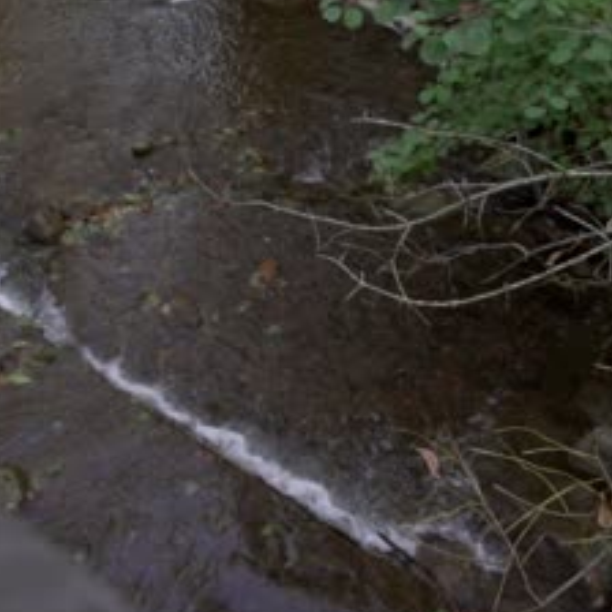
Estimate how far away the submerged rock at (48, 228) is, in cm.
593.4
